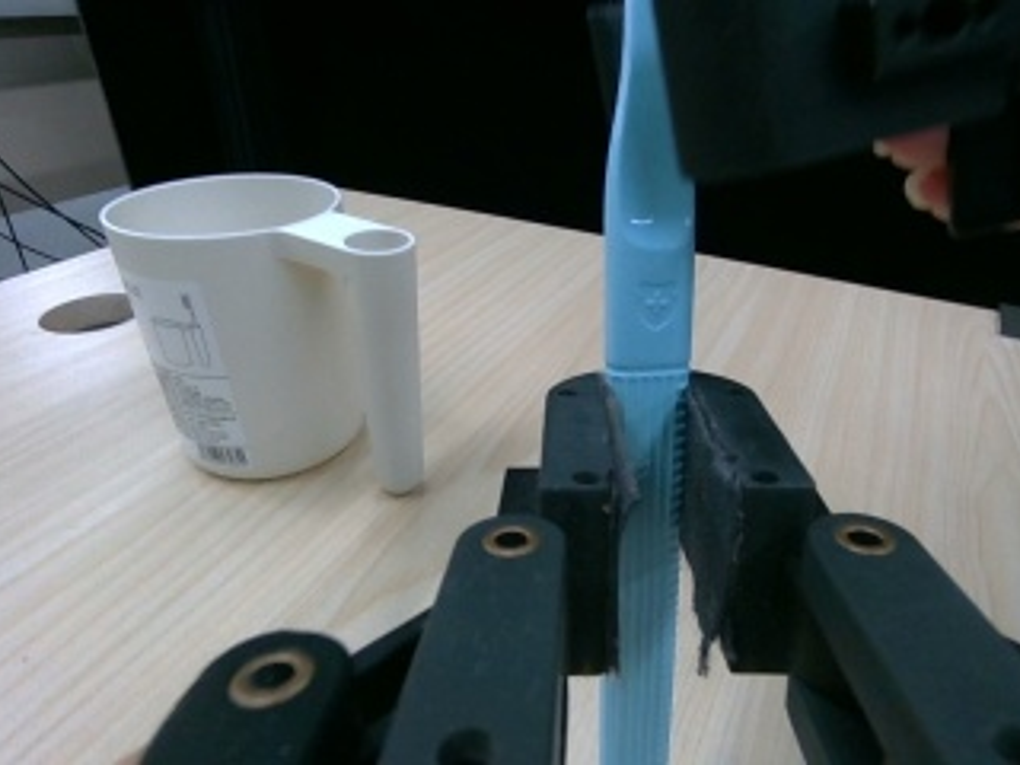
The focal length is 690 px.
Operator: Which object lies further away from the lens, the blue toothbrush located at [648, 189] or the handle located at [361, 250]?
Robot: The handle sits farther back.
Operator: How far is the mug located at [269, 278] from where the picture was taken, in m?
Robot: Roughly 0.216m.
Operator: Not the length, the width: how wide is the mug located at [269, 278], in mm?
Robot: I'd estimate 91mm.
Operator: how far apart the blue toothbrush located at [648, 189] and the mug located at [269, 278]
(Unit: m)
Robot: It comes to 0.175m.
